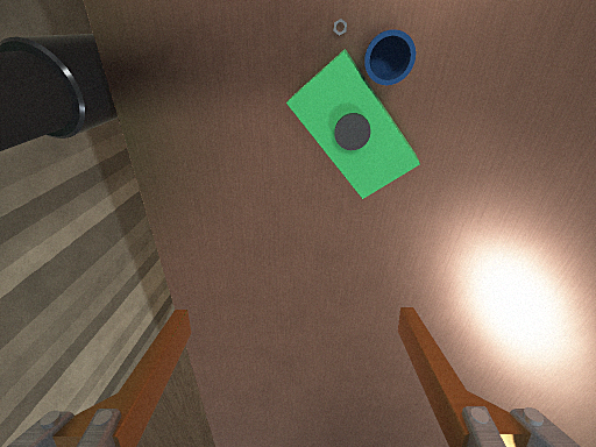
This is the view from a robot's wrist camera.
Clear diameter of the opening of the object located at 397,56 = 28 millimeters
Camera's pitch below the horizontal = 56 degrees
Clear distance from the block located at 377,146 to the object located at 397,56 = 5 millimeters
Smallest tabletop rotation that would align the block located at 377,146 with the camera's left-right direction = 49 degrees
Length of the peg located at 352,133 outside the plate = 6 millimeters
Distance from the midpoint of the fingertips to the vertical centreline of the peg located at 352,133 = 43 millimeters
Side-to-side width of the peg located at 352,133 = 30 millimeters
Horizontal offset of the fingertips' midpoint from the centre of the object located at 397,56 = 101 millimeters
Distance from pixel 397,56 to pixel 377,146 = 69 millimeters
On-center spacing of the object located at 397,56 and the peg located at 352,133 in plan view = 59 millimeters
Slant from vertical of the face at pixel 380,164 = 90 degrees
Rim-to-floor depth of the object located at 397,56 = 26 millimeters
